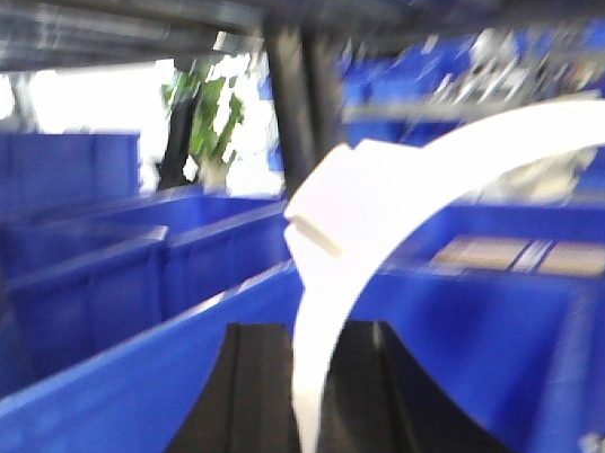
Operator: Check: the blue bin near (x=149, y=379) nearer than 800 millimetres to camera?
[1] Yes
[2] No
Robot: 1
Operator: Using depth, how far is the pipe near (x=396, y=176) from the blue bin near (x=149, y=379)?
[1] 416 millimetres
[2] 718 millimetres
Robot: 1
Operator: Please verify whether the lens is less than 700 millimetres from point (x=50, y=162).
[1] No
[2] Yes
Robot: 1
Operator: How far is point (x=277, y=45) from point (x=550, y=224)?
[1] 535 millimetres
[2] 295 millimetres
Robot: 1
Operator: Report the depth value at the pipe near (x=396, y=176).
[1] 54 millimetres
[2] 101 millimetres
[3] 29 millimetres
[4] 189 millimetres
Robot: 2
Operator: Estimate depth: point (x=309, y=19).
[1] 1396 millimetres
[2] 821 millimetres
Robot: 2
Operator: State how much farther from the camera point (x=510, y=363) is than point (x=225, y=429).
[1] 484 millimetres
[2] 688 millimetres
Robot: 1
